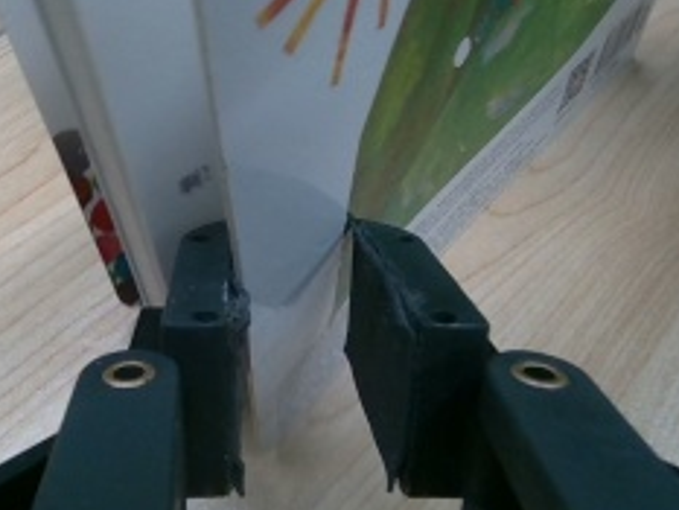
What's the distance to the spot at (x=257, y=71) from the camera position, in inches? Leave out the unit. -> 2.7
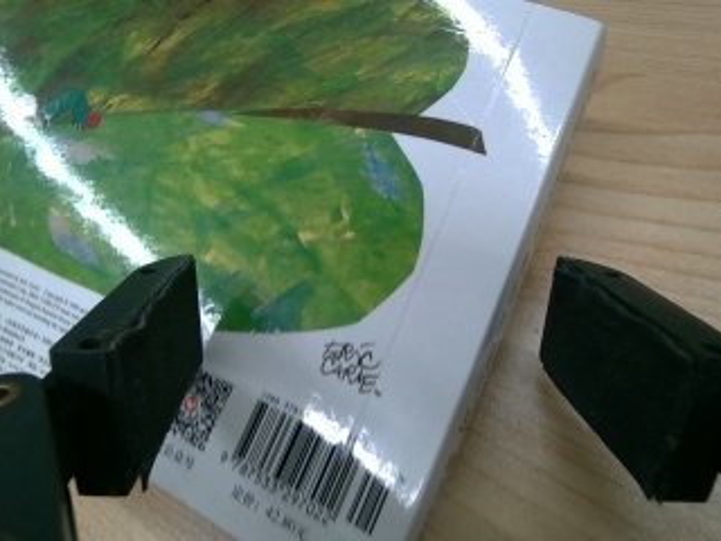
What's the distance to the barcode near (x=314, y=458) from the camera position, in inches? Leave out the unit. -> 3.3
